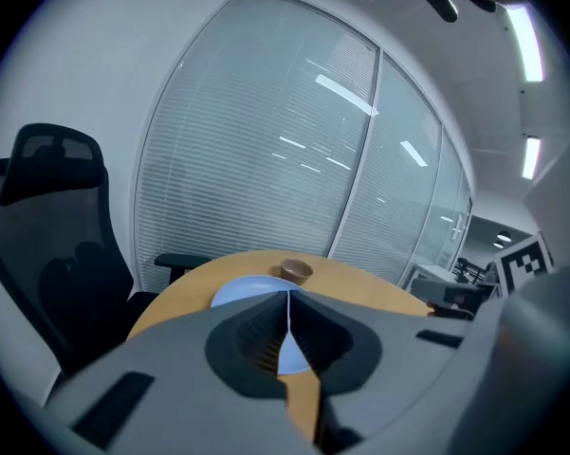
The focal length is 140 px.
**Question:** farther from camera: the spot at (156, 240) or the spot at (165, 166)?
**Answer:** The spot at (156, 240)

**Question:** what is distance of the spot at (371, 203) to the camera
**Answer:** 80.7 centimetres

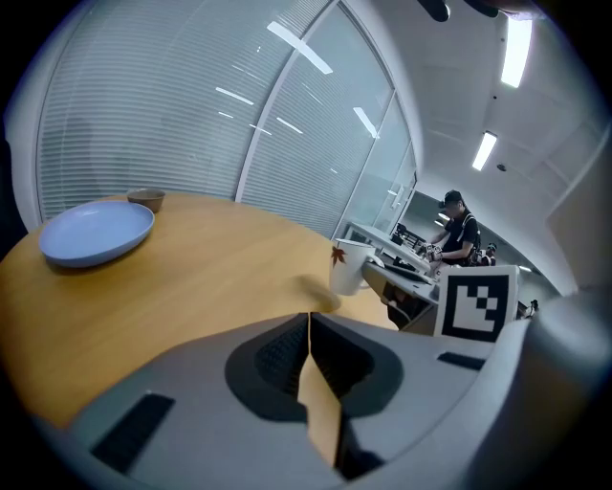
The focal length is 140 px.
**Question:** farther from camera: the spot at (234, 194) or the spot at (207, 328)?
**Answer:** The spot at (234, 194)

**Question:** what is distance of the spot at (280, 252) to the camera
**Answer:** 36.5 centimetres

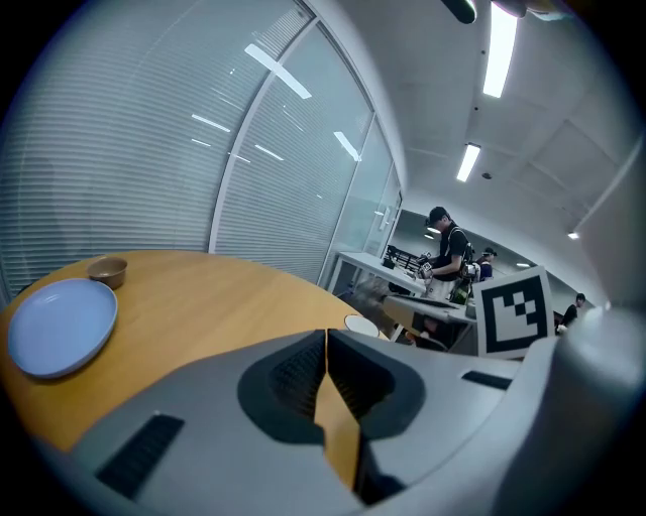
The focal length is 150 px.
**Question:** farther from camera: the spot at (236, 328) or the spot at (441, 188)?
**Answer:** The spot at (441, 188)

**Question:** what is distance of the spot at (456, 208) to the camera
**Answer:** 280.8 centimetres

